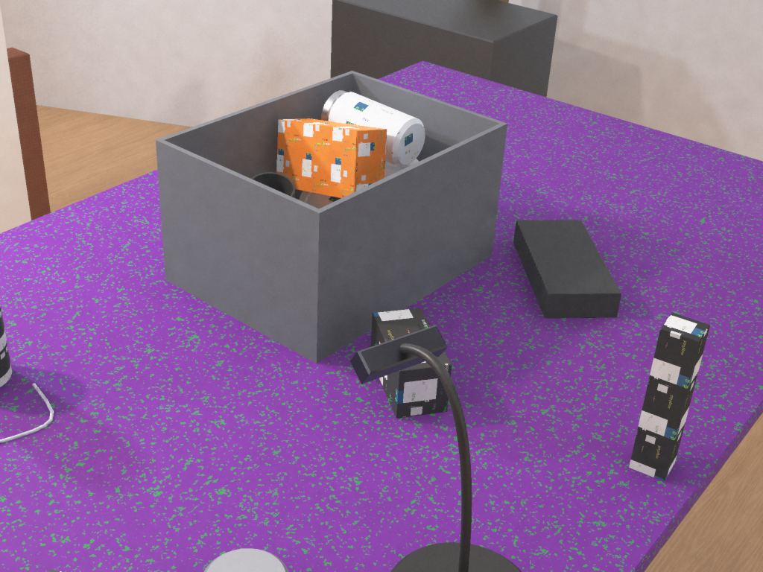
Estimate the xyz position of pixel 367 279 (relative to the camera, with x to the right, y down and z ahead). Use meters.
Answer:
(-0.018, -0.008, 1.364)

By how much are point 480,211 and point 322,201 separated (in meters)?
0.249

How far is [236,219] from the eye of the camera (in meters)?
1.339

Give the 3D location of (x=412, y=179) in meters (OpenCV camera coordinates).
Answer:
(0.041, -0.141, 1.358)

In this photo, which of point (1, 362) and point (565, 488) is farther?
point (1, 362)

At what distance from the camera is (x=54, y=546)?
3.452 ft

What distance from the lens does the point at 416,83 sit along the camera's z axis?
2.250 metres

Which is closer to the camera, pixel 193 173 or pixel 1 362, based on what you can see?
pixel 1 362

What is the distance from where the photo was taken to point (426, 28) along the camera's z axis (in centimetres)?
299.3

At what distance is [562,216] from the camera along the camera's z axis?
1.738 metres

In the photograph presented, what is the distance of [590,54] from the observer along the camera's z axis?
3.664m

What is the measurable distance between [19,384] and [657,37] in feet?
9.424

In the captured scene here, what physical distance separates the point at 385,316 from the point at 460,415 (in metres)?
0.412

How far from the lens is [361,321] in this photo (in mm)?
1391

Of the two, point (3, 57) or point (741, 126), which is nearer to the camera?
point (3, 57)

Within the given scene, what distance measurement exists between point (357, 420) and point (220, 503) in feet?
0.685

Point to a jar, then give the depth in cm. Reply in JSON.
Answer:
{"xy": [378, 116], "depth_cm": 151.8}

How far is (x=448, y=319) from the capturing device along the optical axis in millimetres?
1450
